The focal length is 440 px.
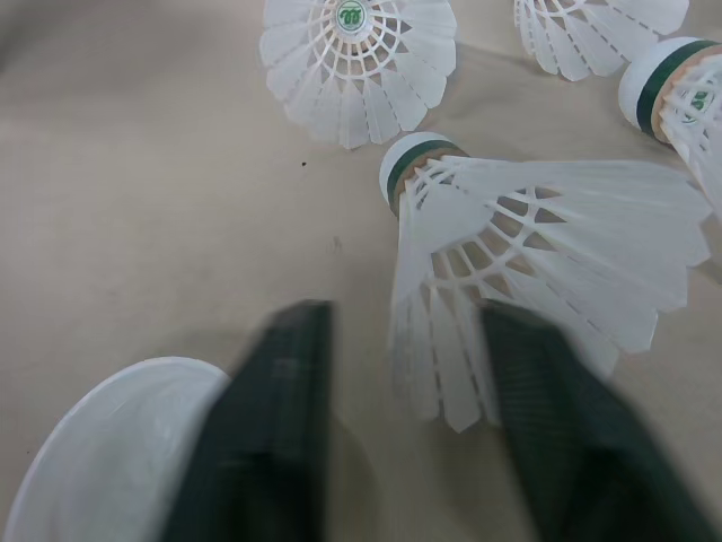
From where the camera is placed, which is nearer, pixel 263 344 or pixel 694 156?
pixel 263 344

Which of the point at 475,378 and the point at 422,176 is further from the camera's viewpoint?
the point at 422,176

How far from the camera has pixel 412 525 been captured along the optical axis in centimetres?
8.3

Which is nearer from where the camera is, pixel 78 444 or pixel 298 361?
pixel 298 361

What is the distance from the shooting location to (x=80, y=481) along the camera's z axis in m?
0.096

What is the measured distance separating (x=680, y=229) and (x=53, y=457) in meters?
0.148

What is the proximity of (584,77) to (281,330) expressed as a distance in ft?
0.446

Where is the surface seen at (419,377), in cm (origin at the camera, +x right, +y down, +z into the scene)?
(1.2, 2.3, 9.7)

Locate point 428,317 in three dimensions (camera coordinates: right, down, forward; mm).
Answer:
(15, 11, 105)

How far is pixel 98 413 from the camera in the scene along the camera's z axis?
0.334 ft

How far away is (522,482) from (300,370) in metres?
0.038

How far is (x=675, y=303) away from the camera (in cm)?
9.3

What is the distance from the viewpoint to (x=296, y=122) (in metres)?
0.158

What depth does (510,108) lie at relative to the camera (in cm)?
14.1

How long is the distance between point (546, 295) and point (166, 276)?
0.367 feet

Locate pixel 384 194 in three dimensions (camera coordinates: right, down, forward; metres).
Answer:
(0.006, -0.023, 0.135)

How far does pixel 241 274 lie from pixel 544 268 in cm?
8.3

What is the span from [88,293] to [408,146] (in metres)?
0.112

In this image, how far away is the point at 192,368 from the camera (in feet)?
0.347

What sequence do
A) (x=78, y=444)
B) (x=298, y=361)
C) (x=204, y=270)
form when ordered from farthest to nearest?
(x=204, y=270) → (x=78, y=444) → (x=298, y=361)

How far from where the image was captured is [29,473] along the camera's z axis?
95mm

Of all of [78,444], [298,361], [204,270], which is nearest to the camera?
[298,361]

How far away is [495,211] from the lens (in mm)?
114
